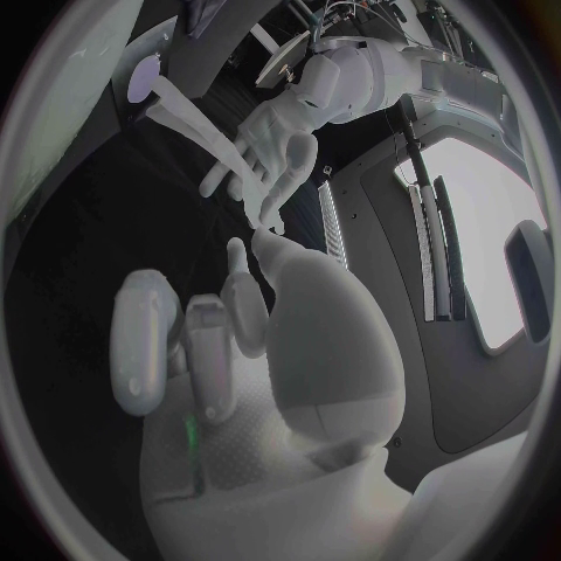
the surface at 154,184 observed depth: 472 millimeters
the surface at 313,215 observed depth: 1804 millimeters
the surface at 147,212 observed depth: 438 millimeters
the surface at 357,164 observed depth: 2034 millimeters
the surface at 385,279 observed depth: 1207 millimeters
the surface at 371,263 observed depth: 1360 millimeters
